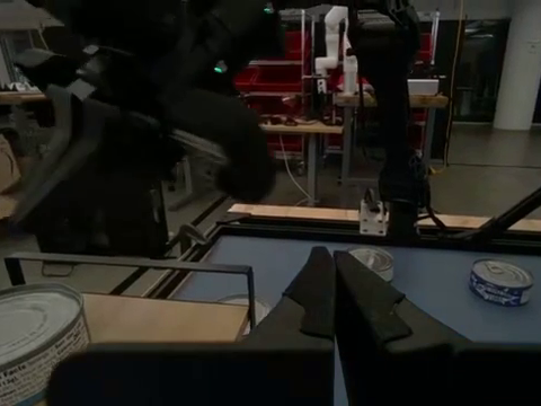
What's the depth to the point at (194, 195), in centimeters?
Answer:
approx. 374.9cm
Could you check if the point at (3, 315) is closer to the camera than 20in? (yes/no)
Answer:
yes
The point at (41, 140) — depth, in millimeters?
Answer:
approx. 3380mm
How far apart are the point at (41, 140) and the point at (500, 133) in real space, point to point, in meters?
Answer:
approx. 5.695m
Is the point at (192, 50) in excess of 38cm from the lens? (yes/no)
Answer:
no
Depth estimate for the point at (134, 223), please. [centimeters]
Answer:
approx. 250.1cm
